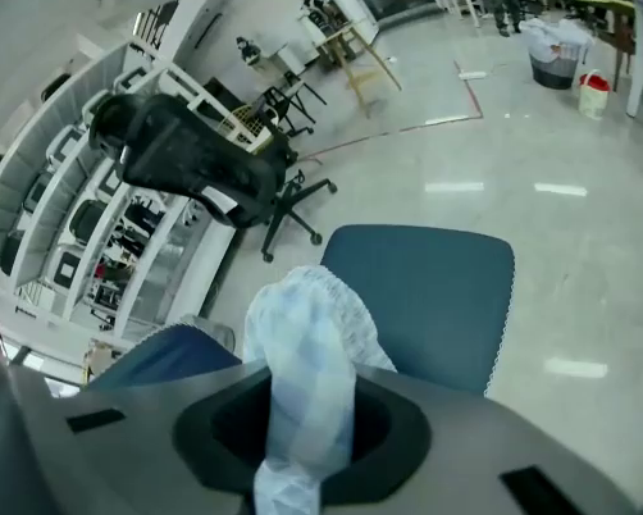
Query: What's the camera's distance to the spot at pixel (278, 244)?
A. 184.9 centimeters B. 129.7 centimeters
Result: B
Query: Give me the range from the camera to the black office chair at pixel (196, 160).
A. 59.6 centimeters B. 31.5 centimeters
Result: A
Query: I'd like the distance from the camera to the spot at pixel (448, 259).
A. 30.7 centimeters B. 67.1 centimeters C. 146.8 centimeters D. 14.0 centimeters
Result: A
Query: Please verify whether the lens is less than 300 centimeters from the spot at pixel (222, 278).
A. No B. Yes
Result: B
